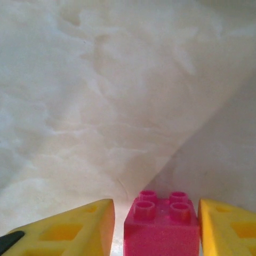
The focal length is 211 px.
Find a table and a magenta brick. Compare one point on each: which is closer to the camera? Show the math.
Table: at (144, 80), depth ≈ 11.6 cm
Magenta brick: at (162, 226), depth ≈ 8.5 cm
Comparison: 8.5 < 11.6
Closer to the camera: magenta brick
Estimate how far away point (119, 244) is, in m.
0.12
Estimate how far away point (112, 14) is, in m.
0.12
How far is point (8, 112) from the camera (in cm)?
12.1
